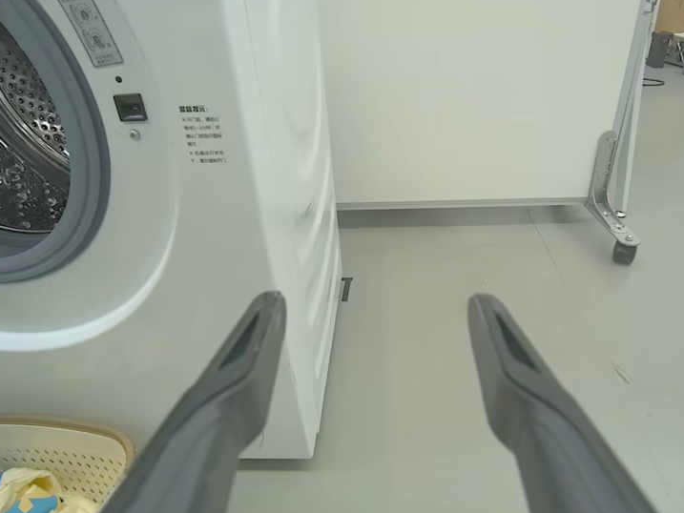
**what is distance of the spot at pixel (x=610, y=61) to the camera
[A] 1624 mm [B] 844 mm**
B

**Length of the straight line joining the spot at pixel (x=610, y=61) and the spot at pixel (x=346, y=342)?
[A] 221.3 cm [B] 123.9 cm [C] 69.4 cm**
C

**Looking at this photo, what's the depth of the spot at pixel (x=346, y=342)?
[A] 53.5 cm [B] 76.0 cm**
B

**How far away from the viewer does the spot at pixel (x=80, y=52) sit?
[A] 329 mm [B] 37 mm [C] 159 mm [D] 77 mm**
A

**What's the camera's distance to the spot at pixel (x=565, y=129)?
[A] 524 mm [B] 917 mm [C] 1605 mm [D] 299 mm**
B

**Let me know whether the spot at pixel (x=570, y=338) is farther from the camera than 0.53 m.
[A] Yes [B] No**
A

